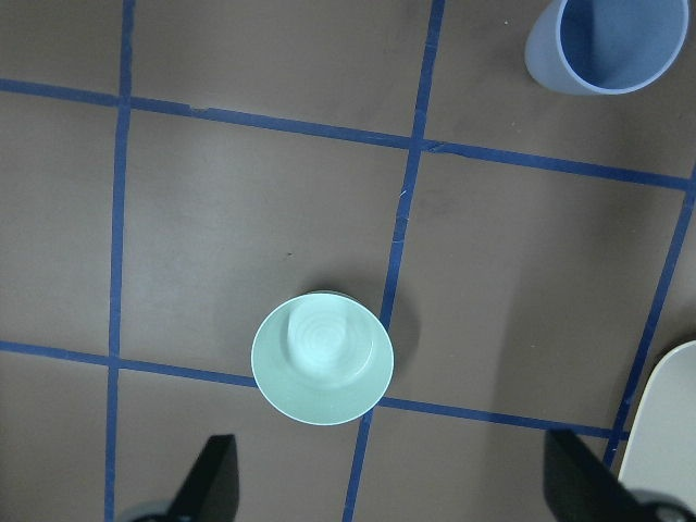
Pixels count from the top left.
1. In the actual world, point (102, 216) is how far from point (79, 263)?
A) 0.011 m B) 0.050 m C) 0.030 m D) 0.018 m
B)
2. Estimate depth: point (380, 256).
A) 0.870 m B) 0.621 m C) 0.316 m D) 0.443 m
D)
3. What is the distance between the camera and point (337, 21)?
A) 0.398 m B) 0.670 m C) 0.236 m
A)
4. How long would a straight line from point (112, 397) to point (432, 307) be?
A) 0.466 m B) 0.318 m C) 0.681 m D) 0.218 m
B)
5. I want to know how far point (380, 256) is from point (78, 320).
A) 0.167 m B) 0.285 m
B)
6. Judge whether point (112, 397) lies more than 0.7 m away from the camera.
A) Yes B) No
B)
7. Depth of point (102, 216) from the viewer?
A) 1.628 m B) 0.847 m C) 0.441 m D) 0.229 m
C)
